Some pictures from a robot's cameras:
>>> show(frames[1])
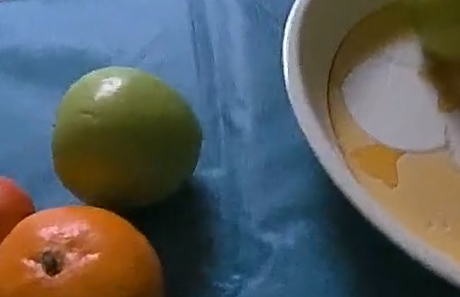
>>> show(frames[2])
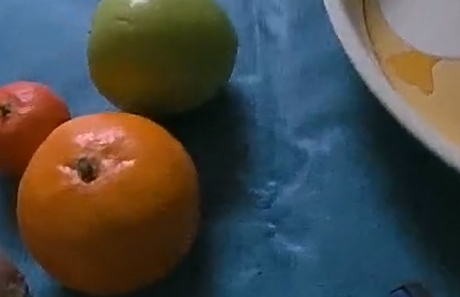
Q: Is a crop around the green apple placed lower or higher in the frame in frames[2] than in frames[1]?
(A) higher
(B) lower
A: (A)
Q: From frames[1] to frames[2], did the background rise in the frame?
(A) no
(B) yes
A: (B)
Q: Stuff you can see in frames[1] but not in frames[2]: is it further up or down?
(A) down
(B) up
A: (B)
